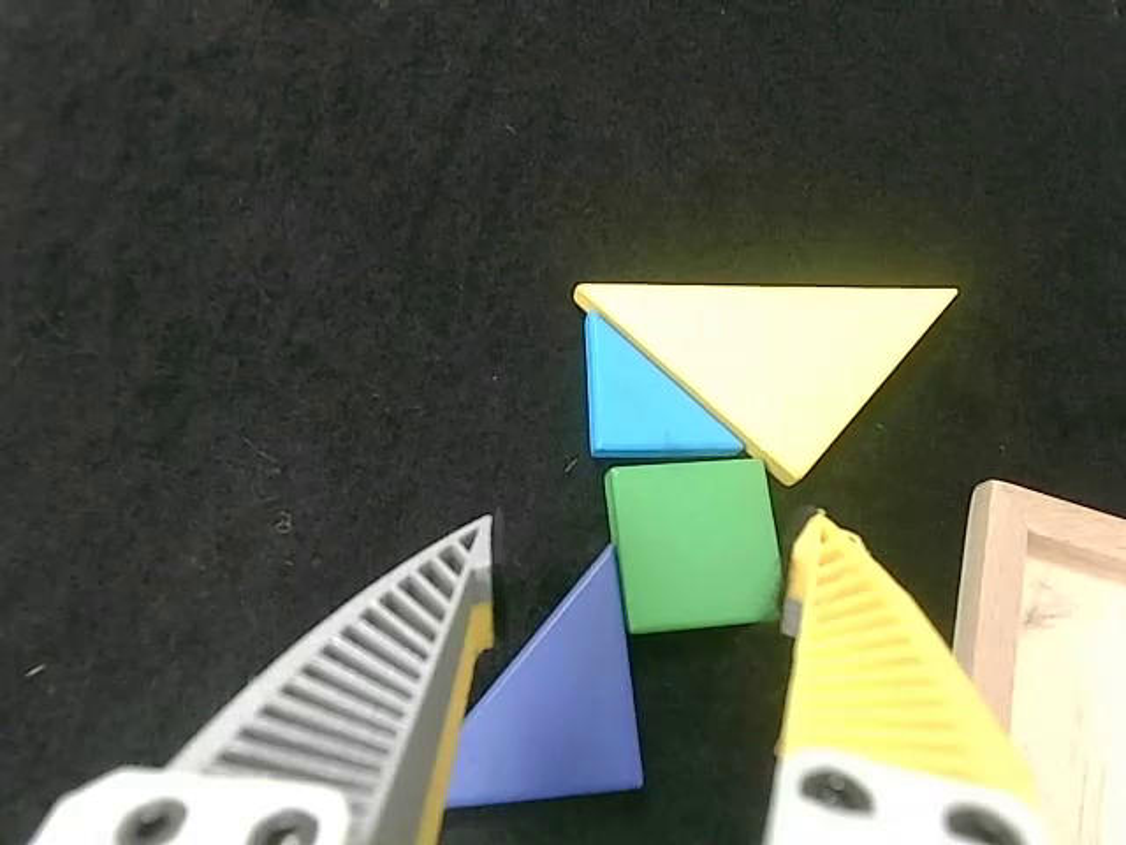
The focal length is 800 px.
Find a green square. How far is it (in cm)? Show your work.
Pixel: (690, 544)
Edge pixels: (687, 461), (702, 628)
Apparent span = √((702 - 687)² + (628 - 461)²) = 168 px
Physical span ≈ 3.5 cm
Depth = focal length · physical span / apparent span = 800 · 3.5 / 168 = 16.7 cm
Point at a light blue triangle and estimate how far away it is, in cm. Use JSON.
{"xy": [643, 402], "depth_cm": 18.3}
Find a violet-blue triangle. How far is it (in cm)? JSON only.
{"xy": [549, 710], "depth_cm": 15.7}
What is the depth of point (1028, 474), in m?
0.20
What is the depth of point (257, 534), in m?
0.17
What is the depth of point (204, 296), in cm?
18.9
